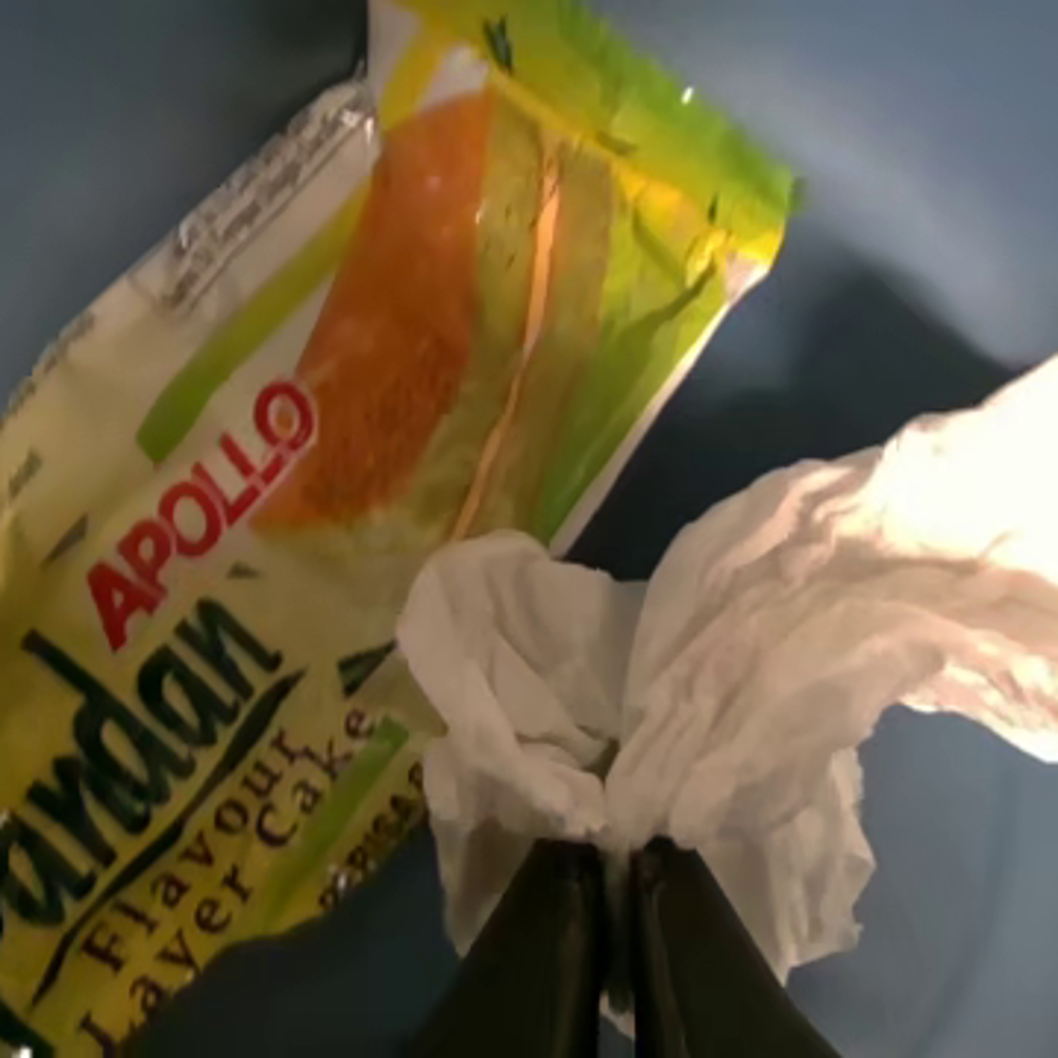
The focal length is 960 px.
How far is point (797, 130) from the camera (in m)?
0.11
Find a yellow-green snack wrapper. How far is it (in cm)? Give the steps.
Location: (57, 774)
Endpoints: (4, 416), (415, 789)
Size in the image = sqrt((415 - 4)^2 + (789 - 416)^2) = 555 px
Physical size ≈ 5.2 cm
Depth = focal length * physical size / size in the image = 960 * 5.2 / 555 = 9.0 cm
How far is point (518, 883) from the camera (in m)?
0.08
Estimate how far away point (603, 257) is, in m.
0.10
